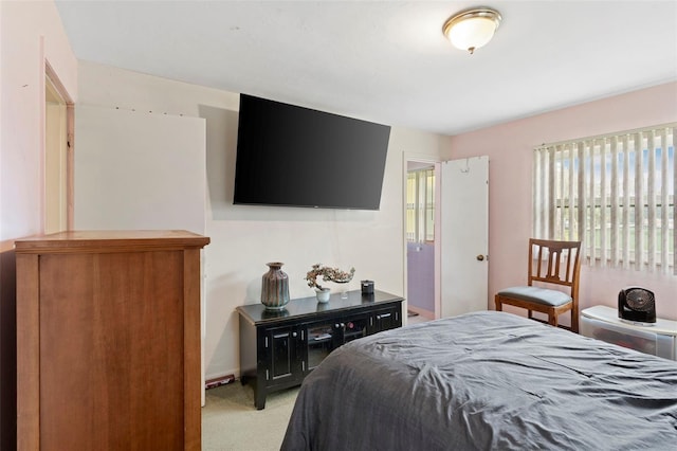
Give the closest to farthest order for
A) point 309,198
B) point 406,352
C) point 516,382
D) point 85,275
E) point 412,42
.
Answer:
point 85,275
point 516,382
point 406,352
point 412,42
point 309,198

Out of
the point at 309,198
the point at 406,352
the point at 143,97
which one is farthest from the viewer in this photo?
the point at 309,198

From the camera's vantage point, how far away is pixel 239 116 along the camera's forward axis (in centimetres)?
266

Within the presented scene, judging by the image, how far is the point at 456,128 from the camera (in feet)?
13.6

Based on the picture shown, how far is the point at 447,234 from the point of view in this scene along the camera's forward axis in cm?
434

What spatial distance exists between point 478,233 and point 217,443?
11.0ft

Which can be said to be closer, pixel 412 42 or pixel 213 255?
pixel 412 42

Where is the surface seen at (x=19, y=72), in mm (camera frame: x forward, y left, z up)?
(1241, 1164, 558)

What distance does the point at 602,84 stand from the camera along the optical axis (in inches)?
109

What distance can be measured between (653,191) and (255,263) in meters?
3.41

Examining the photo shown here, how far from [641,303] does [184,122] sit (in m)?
3.78

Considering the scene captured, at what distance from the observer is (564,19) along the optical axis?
1881 millimetres

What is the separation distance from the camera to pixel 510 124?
386 cm

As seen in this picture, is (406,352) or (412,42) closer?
(406,352)

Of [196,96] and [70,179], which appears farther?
[196,96]

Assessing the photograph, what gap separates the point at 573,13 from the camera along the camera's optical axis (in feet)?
5.98

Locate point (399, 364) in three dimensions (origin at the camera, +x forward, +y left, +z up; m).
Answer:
(1.44, -0.26, -0.59)

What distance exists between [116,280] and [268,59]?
6.31 ft

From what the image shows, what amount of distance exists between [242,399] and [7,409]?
1.79 meters

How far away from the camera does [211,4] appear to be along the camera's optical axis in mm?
1762

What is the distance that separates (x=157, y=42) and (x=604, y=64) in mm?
3048

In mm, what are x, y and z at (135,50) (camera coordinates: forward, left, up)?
(2230, 1328, 1148)

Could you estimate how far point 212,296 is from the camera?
286 centimetres
